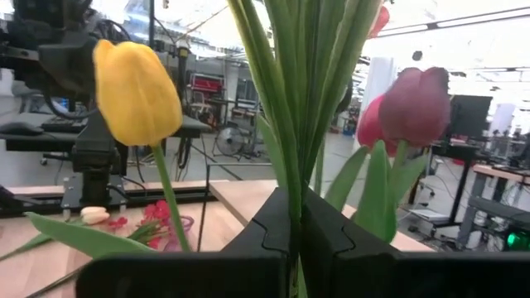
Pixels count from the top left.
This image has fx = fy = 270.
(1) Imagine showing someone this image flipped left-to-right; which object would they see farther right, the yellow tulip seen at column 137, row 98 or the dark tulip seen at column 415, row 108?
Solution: the yellow tulip
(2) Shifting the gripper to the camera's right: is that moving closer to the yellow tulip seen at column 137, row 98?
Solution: no
